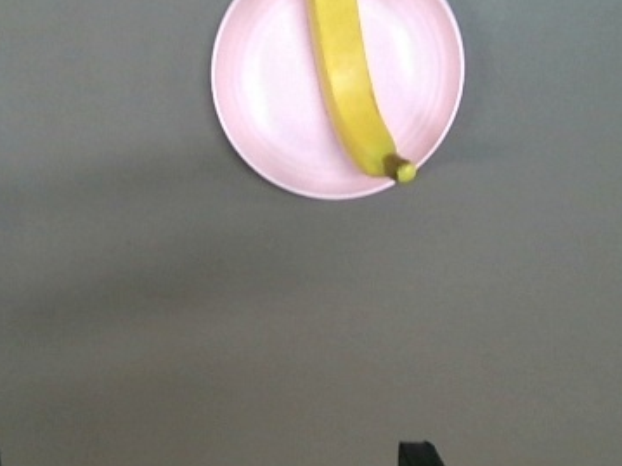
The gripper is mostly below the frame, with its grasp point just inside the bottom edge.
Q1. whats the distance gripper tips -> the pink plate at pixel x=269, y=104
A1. 40.7 cm

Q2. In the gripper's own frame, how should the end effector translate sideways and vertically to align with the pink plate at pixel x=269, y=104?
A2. right 3.4 cm and up 10.1 cm

